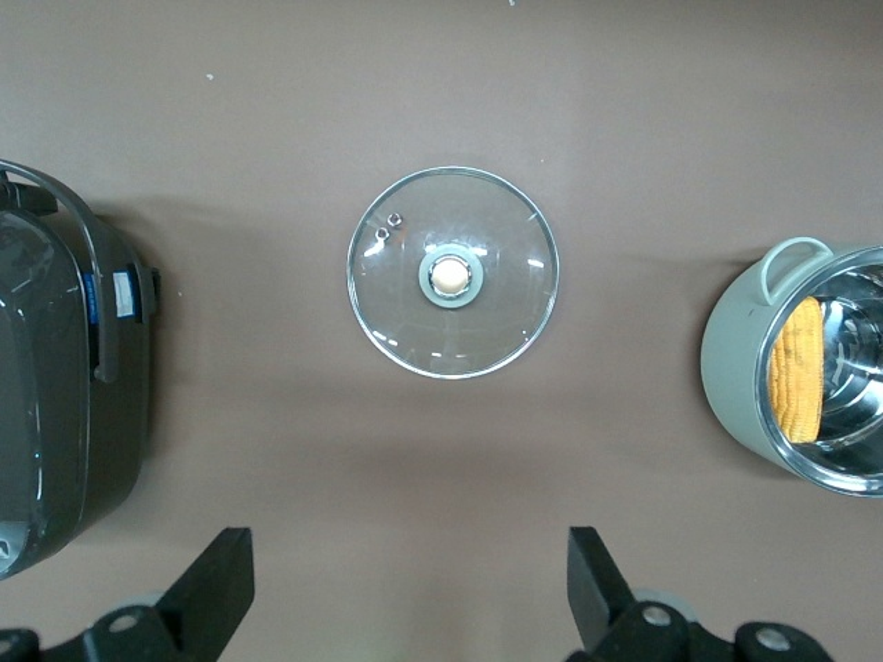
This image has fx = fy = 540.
After a left-right flip of the image, is the pale loop handle at (820,254) to the right or left of the lid at (451,268)?
Answer:
Left.
Suppose the lid at (451,268) is centered in the frame; which way should the camera turn to center the pale loop handle at (820,254) instead, left or right?
Answer:
Right.
